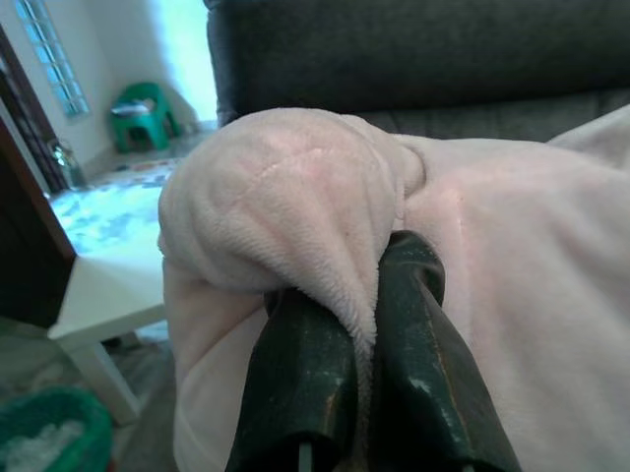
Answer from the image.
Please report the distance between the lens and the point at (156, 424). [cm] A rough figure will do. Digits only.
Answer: 39
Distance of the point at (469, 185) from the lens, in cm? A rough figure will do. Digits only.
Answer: 12
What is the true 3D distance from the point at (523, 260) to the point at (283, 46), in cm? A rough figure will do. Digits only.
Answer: 54
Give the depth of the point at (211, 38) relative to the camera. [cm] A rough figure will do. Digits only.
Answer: 60
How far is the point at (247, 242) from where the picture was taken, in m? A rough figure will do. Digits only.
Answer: 0.06
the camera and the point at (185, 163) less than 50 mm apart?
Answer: no
